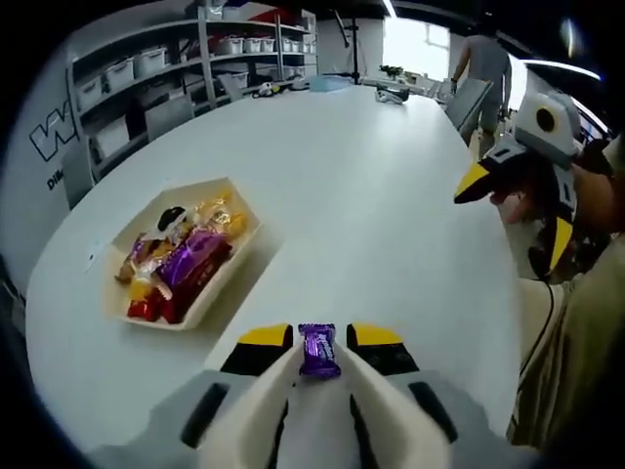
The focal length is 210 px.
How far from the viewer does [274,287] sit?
0.555 ft

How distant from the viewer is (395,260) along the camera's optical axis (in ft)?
0.604

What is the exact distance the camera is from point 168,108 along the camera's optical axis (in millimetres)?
1137

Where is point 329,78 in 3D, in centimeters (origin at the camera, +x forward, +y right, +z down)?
(94.9, 7.4, -90.5)

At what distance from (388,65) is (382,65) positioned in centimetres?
12.6

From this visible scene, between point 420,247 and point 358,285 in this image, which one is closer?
point 358,285

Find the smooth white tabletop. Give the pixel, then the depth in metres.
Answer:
(371, 196), 0.253 metres

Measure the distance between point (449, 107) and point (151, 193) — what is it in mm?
1228

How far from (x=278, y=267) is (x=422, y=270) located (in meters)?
0.134

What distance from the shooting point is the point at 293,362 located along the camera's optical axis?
8.0 cm

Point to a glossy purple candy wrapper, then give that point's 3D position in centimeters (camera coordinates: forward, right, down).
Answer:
(318, 351), at (12.0, 0.1, 7.7)

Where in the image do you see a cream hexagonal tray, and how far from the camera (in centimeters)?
[238, 256], 16.0 centimeters

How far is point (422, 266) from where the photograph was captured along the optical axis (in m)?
0.177

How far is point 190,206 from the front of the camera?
236 mm

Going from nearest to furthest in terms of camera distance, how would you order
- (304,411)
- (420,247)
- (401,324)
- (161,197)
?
(304,411)
(401,324)
(420,247)
(161,197)

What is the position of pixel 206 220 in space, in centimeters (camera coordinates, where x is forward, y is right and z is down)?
(19.2, -11.5, -1.5)

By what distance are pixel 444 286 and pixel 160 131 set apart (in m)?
1.929

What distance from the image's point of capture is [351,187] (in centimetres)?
26.8

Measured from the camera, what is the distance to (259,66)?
8.028 ft

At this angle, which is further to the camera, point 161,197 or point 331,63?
point 331,63
